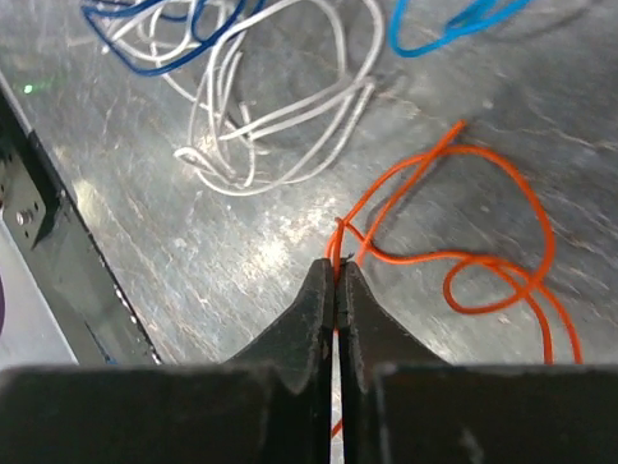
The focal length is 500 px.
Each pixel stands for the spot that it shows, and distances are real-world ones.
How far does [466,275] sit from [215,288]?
0.134 metres

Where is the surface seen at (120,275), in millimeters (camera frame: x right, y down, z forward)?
(-114, 26, 313)

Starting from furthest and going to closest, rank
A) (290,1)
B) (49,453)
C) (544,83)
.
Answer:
(290,1) → (544,83) → (49,453)

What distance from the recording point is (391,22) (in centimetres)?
14.0

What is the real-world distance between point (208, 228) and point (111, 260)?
111 millimetres

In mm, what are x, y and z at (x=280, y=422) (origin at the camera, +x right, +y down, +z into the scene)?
(-2, 16, 42)

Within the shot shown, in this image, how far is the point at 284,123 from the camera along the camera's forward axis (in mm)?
181

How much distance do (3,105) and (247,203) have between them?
9.40 inches

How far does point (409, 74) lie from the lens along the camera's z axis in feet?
0.465

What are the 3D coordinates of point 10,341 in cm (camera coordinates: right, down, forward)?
(-29.5, 10.8, 51.6)

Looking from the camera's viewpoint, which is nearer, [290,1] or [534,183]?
[534,183]

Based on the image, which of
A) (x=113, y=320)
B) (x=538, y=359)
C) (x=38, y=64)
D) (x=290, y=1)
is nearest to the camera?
(x=538, y=359)

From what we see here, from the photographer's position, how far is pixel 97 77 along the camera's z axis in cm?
26.0

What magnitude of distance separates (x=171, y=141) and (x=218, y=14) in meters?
0.068

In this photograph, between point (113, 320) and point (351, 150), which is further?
point (113, 320)

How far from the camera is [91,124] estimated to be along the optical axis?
0.917ft

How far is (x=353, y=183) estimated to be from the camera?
16.8cm

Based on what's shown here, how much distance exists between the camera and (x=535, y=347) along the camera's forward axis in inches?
5.57

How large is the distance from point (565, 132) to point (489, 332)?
6.5 centimetres

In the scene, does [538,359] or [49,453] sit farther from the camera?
[538,359]

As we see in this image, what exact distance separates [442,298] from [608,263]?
0.051m

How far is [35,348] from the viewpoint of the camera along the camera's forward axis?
46.7cm

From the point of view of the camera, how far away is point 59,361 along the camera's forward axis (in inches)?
16.87
